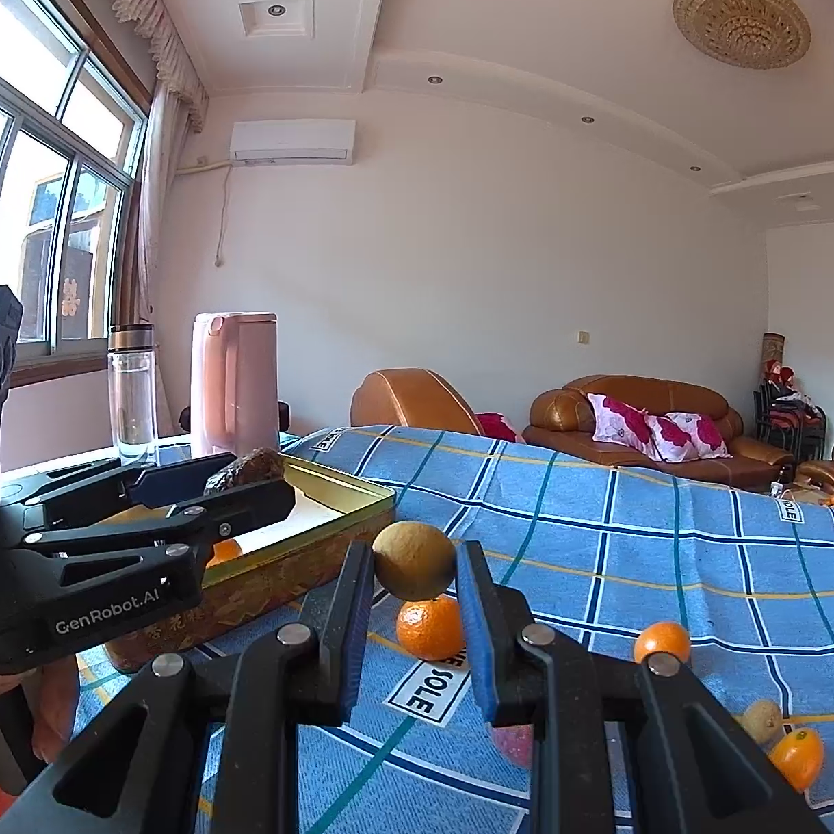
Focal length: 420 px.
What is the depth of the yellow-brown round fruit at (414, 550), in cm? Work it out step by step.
True size ~ 2.4 cm
Opposite edges: (414, 521), (414, 601)
Size in the image = 601 - 521 = 80 px
Depth = focal length * true size / size in the image = 420 * 2.4 / 80 = 12.6 cm
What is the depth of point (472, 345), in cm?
269.1
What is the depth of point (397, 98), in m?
2.148
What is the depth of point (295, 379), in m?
2.556
